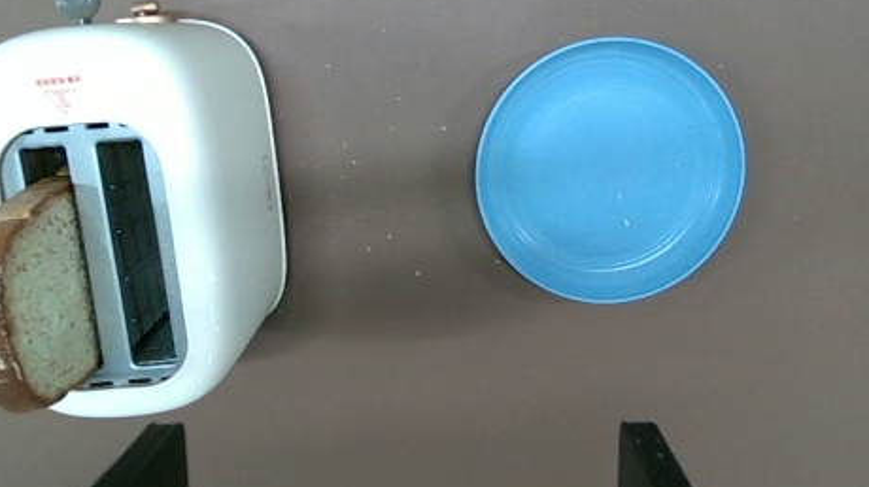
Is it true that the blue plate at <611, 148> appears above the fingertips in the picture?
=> yes
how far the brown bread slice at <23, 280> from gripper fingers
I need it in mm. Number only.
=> 266
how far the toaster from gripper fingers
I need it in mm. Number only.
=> 284
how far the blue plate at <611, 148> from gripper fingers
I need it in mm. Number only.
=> 413
